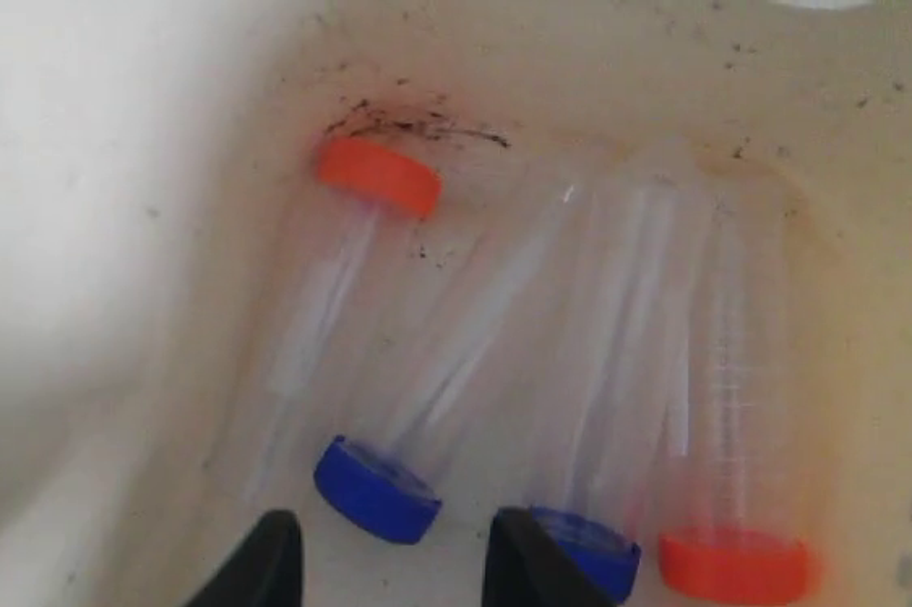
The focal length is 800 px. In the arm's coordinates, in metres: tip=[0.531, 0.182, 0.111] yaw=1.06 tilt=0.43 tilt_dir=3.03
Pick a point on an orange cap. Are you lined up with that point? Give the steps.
Orange cap: pixel (732, 567)
Going straight down, the gripper lands at: (455, 486)
Gap right in the image ≈ 0.068 m
Gap up in the image ≈ -0.016 m
Image right, in the arm's axes = (cos(yaw), sin(yaw)) = (cos(1.06), sin(1.06)) = (0.489, 0.872)
Image up, in the arm's axes = (-sin(yaw), cos(yaw)) = (-0.872, 0.489)
Move = gap right * image right + gap up * image up = 0.068 * (0.489, 0.872) + (-0.016) * (-0.872, 0.489) = (0.047, 0.051) m
New position = tip + move = (0.531, 0.182) + (0.047, 0.051) = (0.578, 0.233) m
Distance to move = sqrt(0.047^2 + 0.051^2) = 0.069 m
Lined up (within 0.02 m)? 0.069 >= 0.02, so no
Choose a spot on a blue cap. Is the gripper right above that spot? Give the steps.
Blue cap: pixel (606, 544)
Going straight down, the gripper lands at: (455, 486)
Gap right in the image ≈ 0.039 m
Gap up in the image ≈ -0.012 m
Image right, in the arm's axes = (cos(yaw), sin(yaw)) = (cos(1.06), sin(1.06)) = (0.489, 0.872)
Image up, in the arm's axes = (-sin(yaw), cos(yaw)) = (-0.872, 0.489)
Move = gap right * image right + gap up * image up = 0.039 * (0.489, 0.872) + (-0.012) * (-0.872, 0.489) = (0.030, 0.028) m
New position = tip + move = (0.531, 0.182) + (0.030, 0.028) = (0.561, 0.210) m
Distance to move = sqrt(0.030^2 + 0.028^2) = 0.041 m
Lined up (within 0.02 m)? 0.041 >= 0.02, so no
